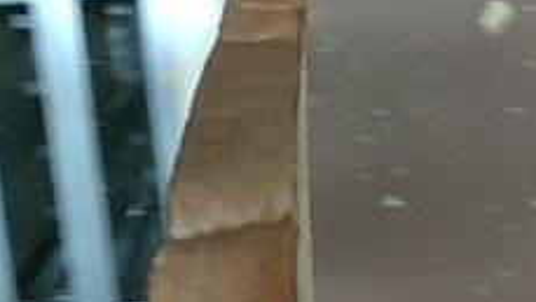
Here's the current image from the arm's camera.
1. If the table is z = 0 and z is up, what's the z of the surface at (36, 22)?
Relative to the table, the height of the surface at (36, 22) is 15.7 centimetres.
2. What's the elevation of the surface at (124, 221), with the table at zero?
Measured up from the table, the surface at (124, 221) is at 15.3 centimetres.
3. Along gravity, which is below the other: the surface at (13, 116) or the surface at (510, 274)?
The one that's lower is the surface at (510, 274).
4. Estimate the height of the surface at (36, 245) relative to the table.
Measured up from the table, the surface at (36, 245) is at 15.4 centimetres.
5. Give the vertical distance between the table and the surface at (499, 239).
Relative to the table, the height of the surface at (499, 239) is 0.0 centimetres.
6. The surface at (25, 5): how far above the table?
The surface at (25, 5) is 15.4 centimetres above the table.
